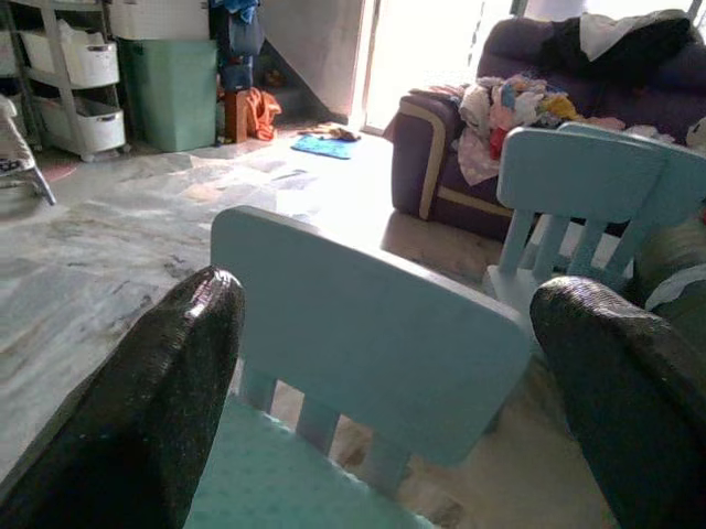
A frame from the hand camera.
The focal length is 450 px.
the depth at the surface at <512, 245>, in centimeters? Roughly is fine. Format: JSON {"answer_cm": 112}
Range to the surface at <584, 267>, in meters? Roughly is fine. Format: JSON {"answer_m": 1.15}
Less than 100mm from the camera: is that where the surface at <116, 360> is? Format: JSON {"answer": true}
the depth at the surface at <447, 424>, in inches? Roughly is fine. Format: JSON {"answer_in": 17}
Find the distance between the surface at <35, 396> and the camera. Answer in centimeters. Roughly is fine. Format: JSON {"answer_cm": 101}
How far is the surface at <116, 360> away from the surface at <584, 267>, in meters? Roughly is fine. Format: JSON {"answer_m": 1.26}
